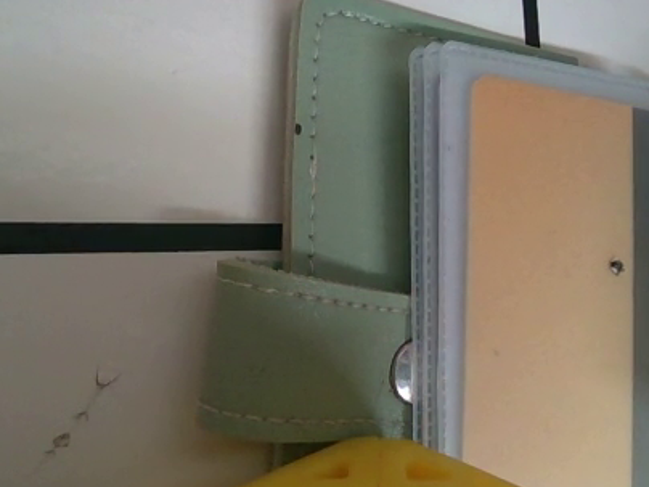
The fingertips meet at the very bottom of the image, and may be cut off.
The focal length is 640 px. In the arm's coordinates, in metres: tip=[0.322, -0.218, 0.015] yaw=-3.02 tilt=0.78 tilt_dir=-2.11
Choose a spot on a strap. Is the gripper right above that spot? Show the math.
Strap: pixel (301, 349)
Spot straight below the gripper: (357, 461)
Gap right in the image ≈ -0.015 m
Gap up in the image ≈ 0.018 m
Image right, in the arm's axes = (cos(yaw), sin(yaw)) = (cos(-3.02), sin(-3.02)) = (-0.993, -0.121)
Image up, in the arm's axes = (-sin(yaw), cos(yaw)) = (0.121, -0.993)
Move = gap right · image right + gap up · image up = -0.015 · (-0.993, -0.121) + 0.018 · (0.121, -0.993) = (0.017, -0.016) m
New position = tip + move = (0.322, -0.218) + (0.017, -0.016) = (0.339, -0.234) m
Distance to move = √(0.017² + (-0.016)²) = 0.023 m
Lined up (within 0.02 m)? 0.023 ≥ 0.02, so no
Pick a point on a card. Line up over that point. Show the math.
Card: pixel (548, 299)
Spot straight below the gripper: (357, 461)
Gap right in the image ≈ 0.027 m
Gap up in the image ≈ 0.025 m
Image right, in the arm's axes = (cos(yaw), sin(yaw)) = (cos(-3.02), sin(-3.02)) = (-0.993, -0.121)
Image up, in the arm's axes = (-sin(yaw), cos(yaw)) = (0.121, -0.993)
Move = gap right · image right + gap up · image up = 0.027 · (-0.993, -0.121) + 0.025 · (0.121, -0.993) = (-0.024, -0.028) m
New position = tip + move = (0.322, -0.218) + (-0.024, -0.028) = (0.298, -0.246) m
Distance to move = √((-0.024)² + (-0.028)²) = 0.037 m
Lined up already (within 0.02 m)? 0.037 ≥ 0.02, so no
